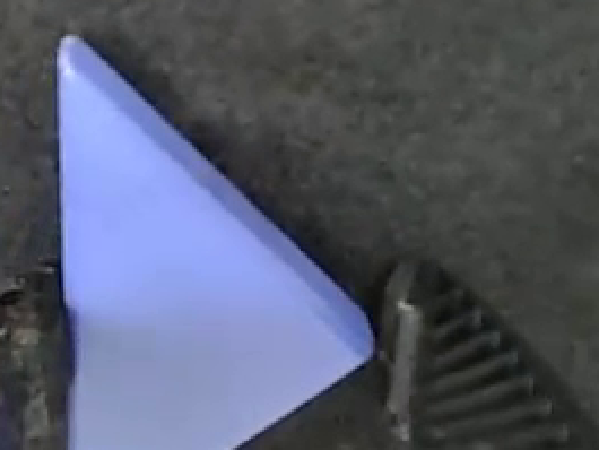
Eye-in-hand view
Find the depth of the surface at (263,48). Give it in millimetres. 104 millimetres.
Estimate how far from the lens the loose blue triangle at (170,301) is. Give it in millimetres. 110 millimetres.
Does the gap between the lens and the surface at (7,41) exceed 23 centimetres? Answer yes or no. No.
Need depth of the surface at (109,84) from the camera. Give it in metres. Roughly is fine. 0.10 metres.
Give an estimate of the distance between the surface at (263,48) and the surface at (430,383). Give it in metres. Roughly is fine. 0.04 metres.
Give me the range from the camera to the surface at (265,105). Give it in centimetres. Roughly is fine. 11 centimetres.
